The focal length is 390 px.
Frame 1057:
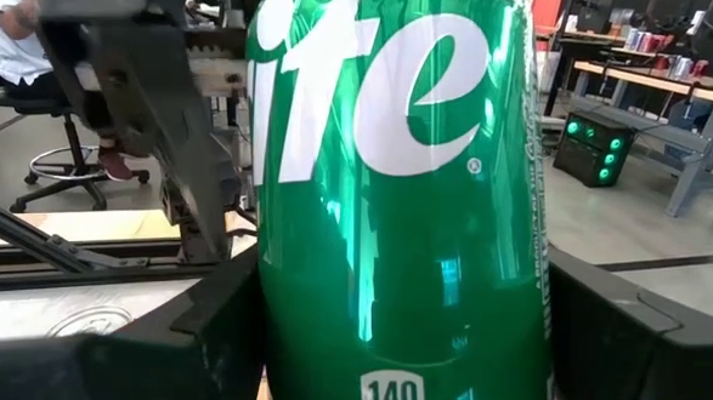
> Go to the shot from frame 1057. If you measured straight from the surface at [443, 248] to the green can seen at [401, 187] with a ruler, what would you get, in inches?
0.5
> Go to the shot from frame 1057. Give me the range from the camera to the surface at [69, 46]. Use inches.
5.2
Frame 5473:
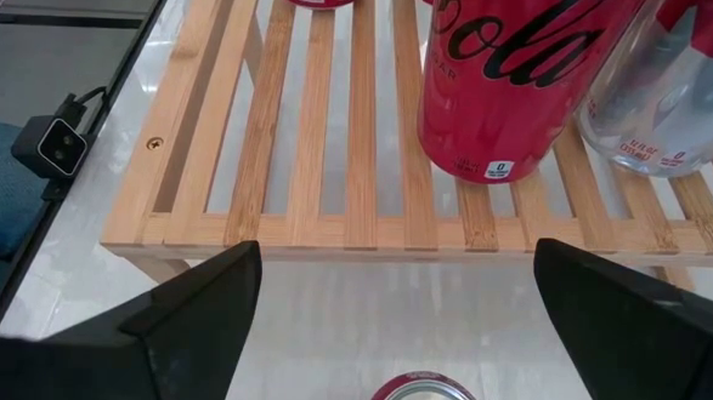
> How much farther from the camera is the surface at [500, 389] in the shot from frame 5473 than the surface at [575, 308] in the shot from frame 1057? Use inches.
8.2
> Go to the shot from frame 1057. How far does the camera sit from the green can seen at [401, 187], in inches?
2.7
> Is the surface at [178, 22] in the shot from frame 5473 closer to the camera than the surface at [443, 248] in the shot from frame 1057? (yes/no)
no
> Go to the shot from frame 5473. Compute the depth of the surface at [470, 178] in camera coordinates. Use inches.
7.1
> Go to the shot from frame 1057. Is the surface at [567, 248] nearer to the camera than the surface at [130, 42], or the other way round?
surface at [130, 42]
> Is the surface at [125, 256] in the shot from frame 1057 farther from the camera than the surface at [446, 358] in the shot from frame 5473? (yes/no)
yes
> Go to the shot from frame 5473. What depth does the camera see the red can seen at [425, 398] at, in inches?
7.3
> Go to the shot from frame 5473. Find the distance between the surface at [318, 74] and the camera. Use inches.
9.0
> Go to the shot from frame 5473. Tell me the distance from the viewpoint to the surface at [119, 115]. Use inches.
17.0
